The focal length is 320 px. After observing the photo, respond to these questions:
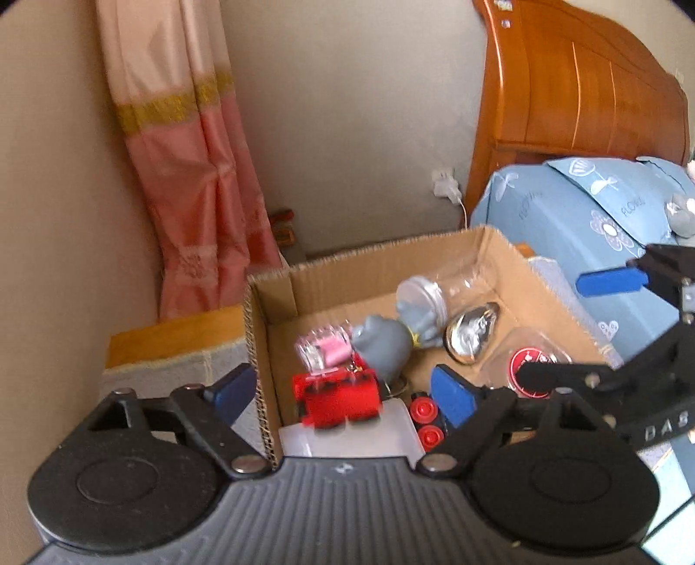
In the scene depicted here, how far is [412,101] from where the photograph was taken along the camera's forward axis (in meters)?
0.828

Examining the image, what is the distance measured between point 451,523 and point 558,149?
1.137 m

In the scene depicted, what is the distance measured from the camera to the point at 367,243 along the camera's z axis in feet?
3.851

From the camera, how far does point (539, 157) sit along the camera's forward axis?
2.714 ft

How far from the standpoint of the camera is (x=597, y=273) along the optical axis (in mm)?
181

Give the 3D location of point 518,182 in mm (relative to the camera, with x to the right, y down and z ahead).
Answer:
(479, -300, 760)

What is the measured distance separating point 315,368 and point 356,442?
0.262 ft

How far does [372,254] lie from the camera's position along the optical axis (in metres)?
0.290

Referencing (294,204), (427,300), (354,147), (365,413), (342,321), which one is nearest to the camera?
(365,413)

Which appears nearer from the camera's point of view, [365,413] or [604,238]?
[365,413]

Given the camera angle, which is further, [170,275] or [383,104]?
[383,104]

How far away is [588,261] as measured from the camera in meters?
0.560

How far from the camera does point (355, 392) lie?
203 millimetres

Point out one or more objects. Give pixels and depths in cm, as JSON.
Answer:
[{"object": "glossy red plastic toy", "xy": [343, 398], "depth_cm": 19.9}]

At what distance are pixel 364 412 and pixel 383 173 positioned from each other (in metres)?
0.926

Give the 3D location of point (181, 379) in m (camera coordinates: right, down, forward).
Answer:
(-0.155, 0.083, 0.273)

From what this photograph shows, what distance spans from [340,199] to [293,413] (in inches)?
34.19

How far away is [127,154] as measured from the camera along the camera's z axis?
0.493m
